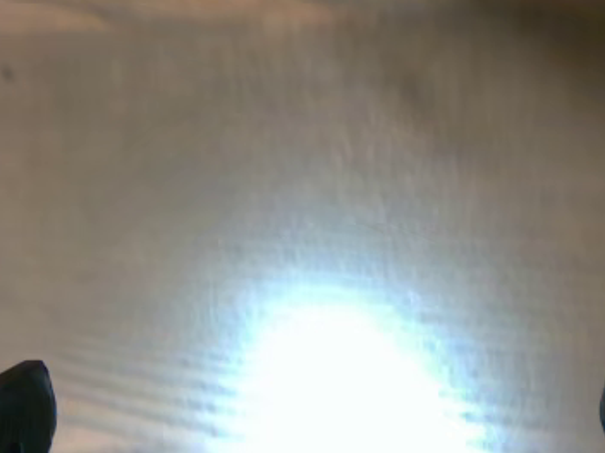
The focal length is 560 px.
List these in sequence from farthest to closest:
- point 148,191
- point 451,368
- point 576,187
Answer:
point 148,191, point 451,368, point 576,187

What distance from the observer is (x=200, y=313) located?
0.762 feet

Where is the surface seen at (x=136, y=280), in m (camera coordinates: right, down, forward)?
(-0.069, 0.022, 0.239)

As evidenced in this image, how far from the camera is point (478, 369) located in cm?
20.3

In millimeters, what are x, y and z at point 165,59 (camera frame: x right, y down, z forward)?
(-54, -66, 220)

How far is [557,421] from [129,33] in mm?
219

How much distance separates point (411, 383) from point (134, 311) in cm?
11.8

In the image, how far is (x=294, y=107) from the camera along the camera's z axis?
208 millimetres

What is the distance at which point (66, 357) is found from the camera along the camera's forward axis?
10.03 inches

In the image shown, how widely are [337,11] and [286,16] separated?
2.0 cm

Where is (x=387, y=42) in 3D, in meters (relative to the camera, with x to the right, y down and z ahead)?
(0.030, -0.066, 0.194)

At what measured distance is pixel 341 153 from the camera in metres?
0.206

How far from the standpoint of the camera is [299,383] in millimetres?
224

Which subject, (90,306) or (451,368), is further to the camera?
(90,306)

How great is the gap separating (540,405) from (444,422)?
0.035 m

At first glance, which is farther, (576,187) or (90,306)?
(90,306)

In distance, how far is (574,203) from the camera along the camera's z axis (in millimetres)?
185

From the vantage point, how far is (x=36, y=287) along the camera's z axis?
25.4 centimetres

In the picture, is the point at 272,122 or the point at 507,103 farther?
the point at 272,122

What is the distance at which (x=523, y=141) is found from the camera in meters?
0.187

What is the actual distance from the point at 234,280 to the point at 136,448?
0.092 meters

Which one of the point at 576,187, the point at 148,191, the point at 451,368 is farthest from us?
the point at 148,191

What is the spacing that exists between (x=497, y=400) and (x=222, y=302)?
111mm
